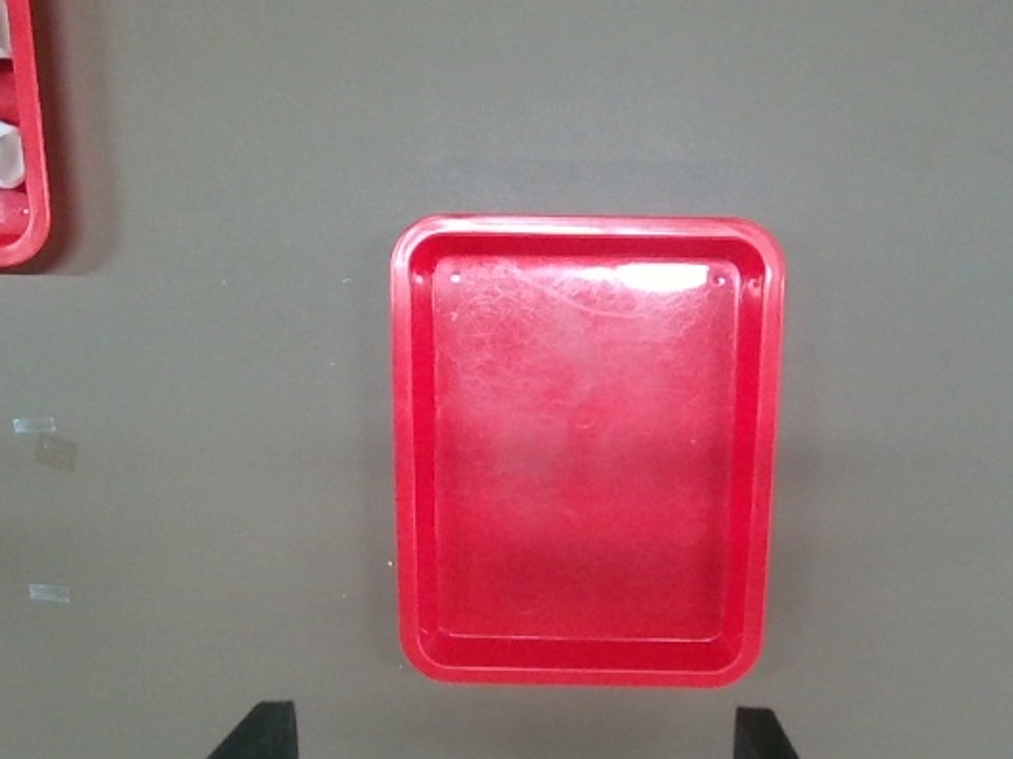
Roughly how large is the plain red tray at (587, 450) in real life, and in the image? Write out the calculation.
Actual size ≈ 33.0 cm
Opposite edges: (583, 684), (588, 217)
Apparent size = √((588 - 583)² + (684 - 217)²) = 467 px
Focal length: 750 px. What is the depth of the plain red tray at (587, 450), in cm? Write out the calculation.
Depth = focal length × actual size / apparent size = 750 × 33.0 / 467 = 53.0 cm
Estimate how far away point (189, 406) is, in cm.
54.6
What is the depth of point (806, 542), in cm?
55.4
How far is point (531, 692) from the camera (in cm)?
57.9
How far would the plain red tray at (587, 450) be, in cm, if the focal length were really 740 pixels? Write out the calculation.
Depth = focal length × actual size / apparent size = 740 × 33.0 / 467 = 52.3 cm
